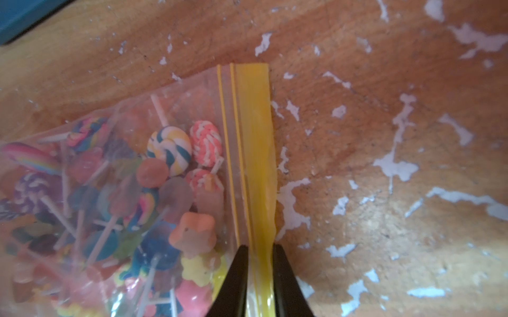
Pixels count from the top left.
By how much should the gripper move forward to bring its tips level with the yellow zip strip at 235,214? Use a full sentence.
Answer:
For the fingertips to be even with the yellow zip strip at 235,214, the arm must advance 1.3 centimetres.
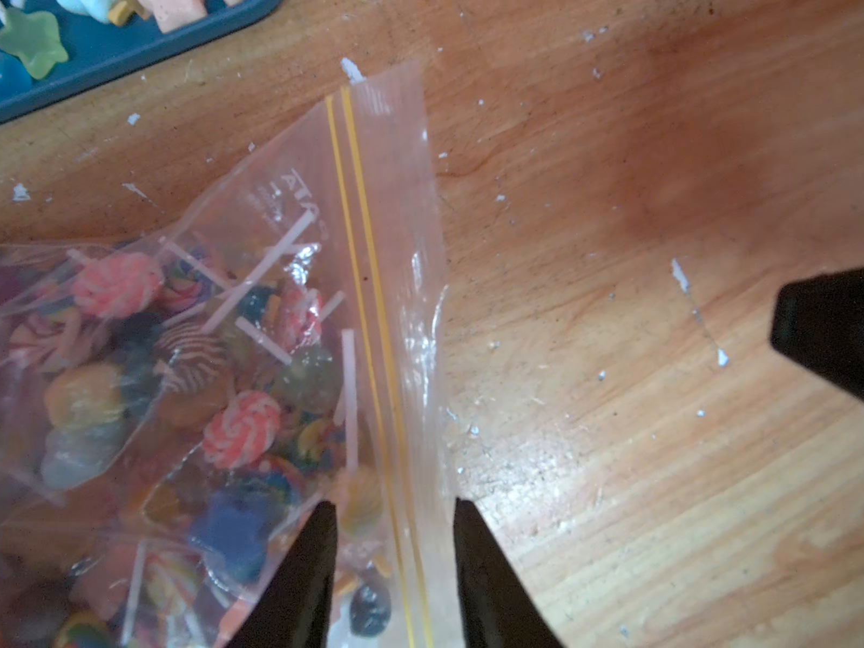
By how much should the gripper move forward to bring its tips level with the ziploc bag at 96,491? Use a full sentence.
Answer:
For the fingertips to be even with the ziploc bag at 96,491, the arm must advance 1.6 centimetres.
